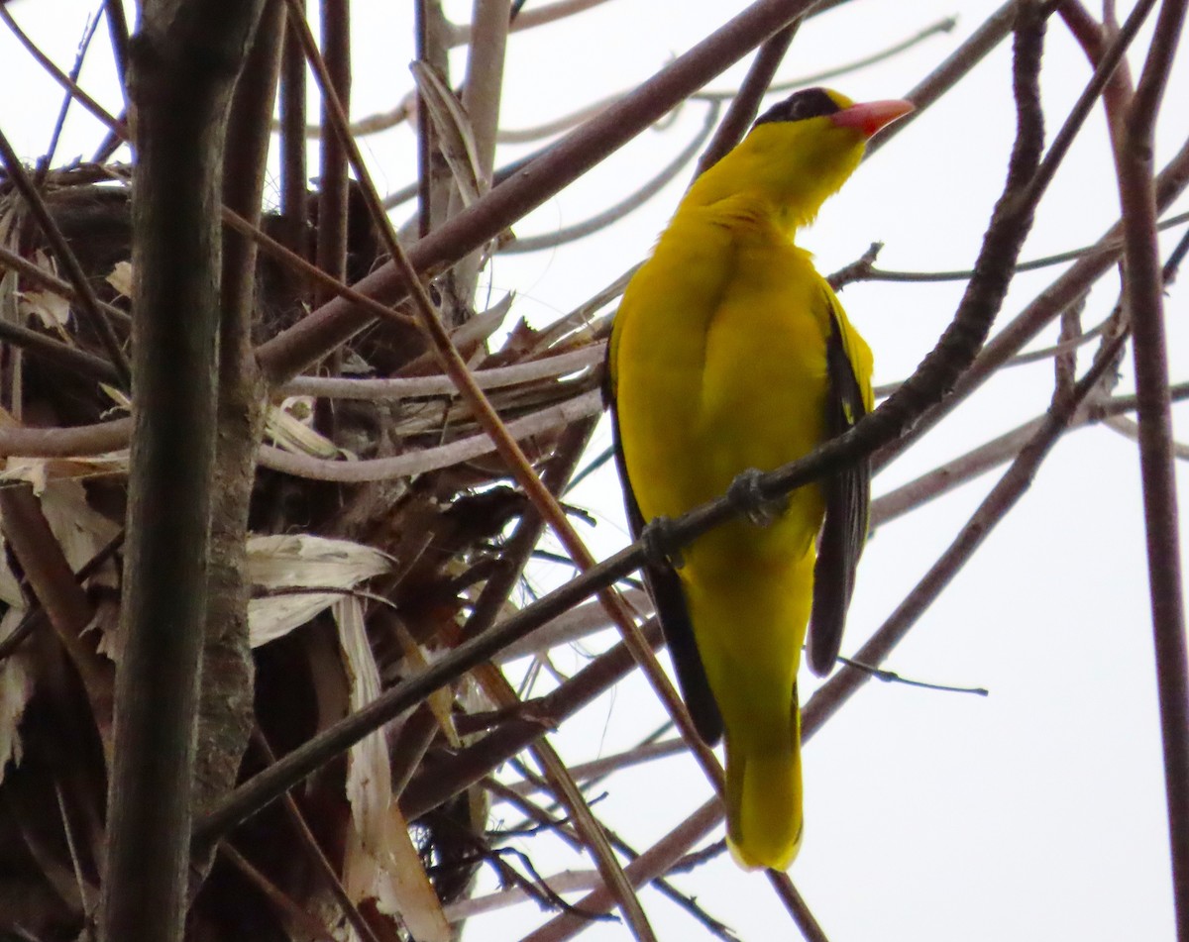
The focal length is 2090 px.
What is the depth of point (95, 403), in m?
0.688
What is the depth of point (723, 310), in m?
0.678
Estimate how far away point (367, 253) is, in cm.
78.7
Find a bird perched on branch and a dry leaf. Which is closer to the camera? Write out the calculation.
Bird perched on branch: pixel (732, 415), depth ≈ 66.4 cm
Dry leaf: pixel (301, 575), depth ≈ 59.5 cm
Comparison: 59.5 < 66.4
Closer: dry leaf
